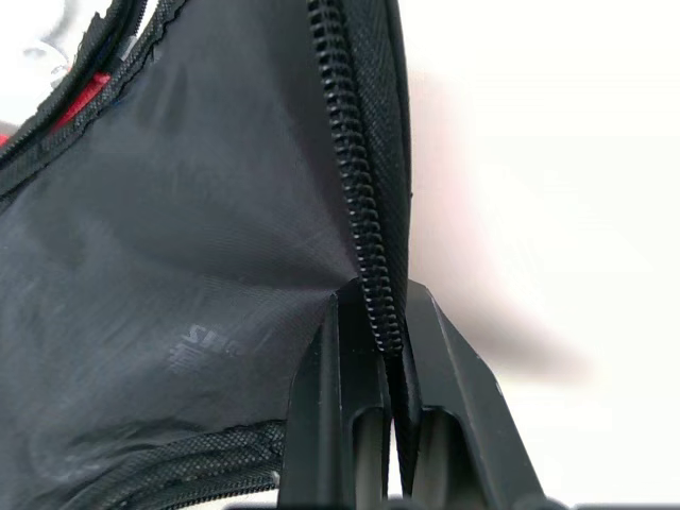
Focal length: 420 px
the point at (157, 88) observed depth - 0.157 m.
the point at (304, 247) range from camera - 0.106 m.
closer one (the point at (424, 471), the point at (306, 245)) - The point at (424, 471).
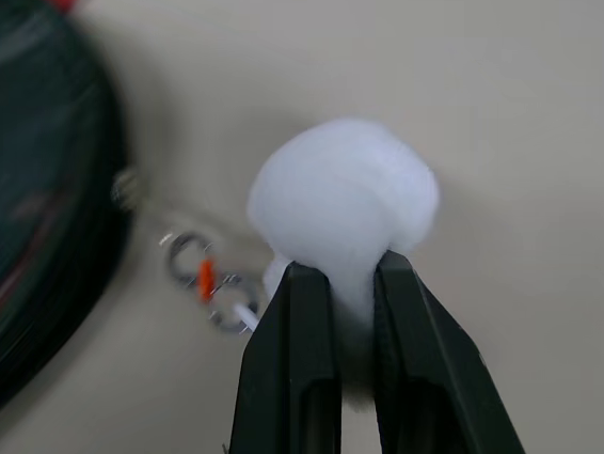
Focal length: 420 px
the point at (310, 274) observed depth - 0.074 m.
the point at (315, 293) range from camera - 0.071 m.
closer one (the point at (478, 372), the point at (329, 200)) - The point at (478, 372).
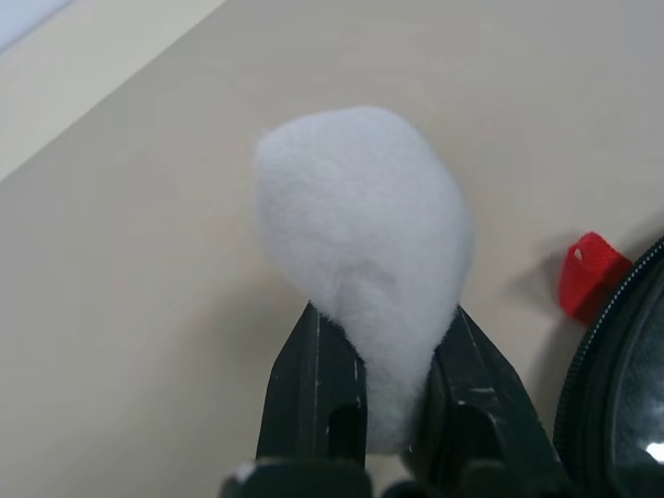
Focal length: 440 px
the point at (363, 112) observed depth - 0.075 m.
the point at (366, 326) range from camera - 0.066 m.
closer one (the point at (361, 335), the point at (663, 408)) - The point at (361, 335).
